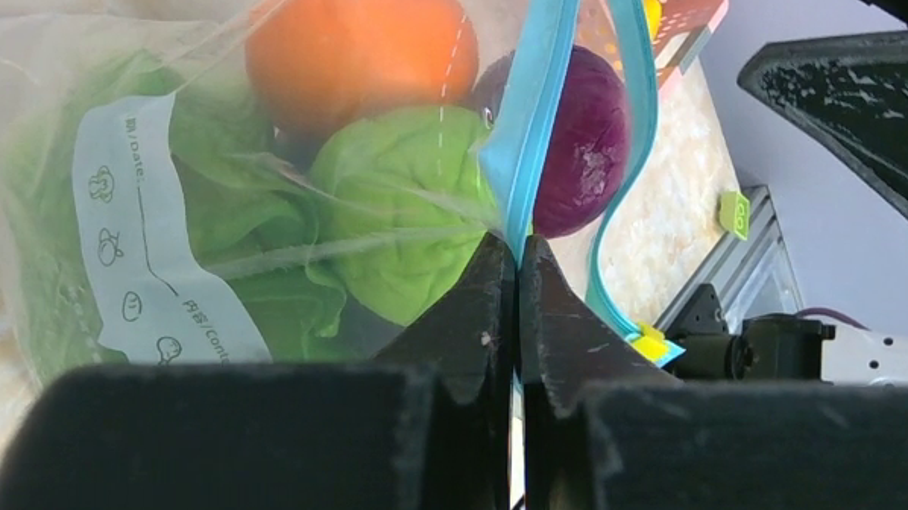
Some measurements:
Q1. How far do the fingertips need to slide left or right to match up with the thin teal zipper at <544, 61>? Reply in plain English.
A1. Roughly 6 millimeters to the right.

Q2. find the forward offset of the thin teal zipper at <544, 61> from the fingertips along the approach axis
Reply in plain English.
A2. 26 millimeters in the pointing direction.

